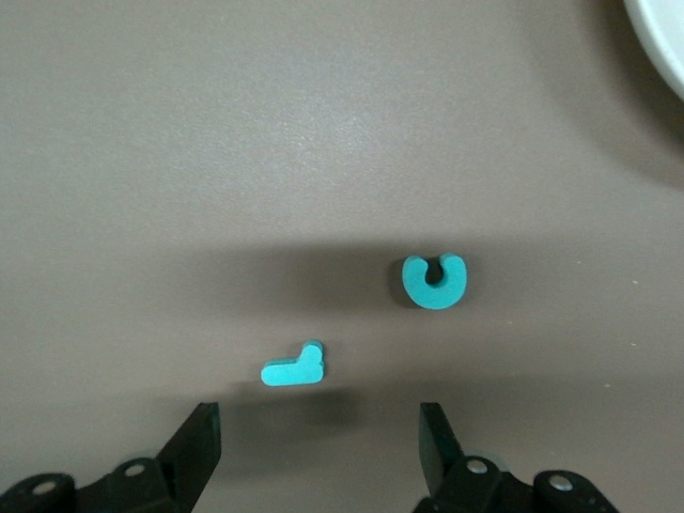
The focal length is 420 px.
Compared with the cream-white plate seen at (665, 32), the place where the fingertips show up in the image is lower.
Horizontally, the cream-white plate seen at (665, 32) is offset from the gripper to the right.
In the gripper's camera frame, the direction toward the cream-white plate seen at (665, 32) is up.
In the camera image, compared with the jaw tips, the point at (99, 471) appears lower.
